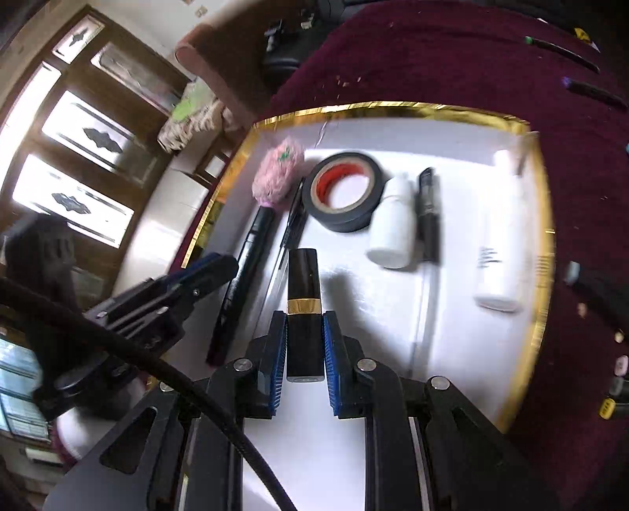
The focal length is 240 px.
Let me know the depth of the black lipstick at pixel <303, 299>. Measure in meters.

Close to 0.127 meters.

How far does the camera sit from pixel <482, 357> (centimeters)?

About 9.9 centimeters from the camera.

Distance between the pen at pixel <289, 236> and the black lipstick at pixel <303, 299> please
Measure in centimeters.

It's about 7.6 centimeters.

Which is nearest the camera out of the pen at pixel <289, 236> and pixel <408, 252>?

That would be pixel <408, 252>.

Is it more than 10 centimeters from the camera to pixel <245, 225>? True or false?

True.

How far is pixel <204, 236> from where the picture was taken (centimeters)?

That's 19.4 centimeters.

